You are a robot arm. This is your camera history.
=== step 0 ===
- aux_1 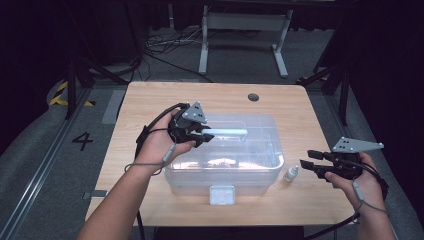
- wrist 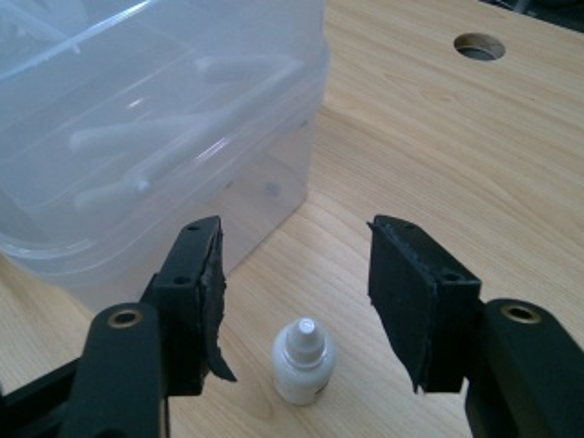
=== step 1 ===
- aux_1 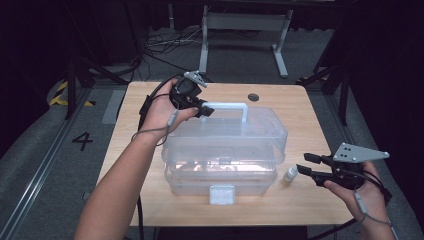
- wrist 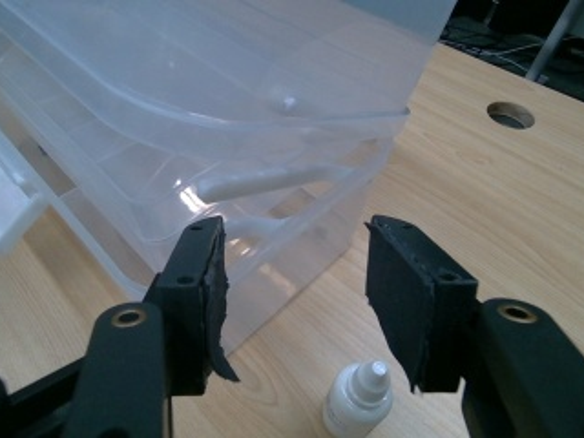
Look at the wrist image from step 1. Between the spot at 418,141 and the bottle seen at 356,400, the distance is 292 mm.
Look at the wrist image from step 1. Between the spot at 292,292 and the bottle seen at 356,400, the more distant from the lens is the spot at 292,292.
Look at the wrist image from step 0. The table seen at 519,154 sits 329 mm from the camera.
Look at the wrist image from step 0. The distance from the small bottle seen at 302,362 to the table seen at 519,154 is 263 mm.
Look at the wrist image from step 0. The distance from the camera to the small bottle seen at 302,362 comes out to 171 mm.
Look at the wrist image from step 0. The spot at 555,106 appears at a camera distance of 362 mm.
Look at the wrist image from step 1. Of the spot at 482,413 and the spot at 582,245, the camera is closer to the spot at 482,413.
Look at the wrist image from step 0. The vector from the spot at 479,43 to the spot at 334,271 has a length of 322 mm.
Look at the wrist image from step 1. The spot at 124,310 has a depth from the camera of 67 mm.
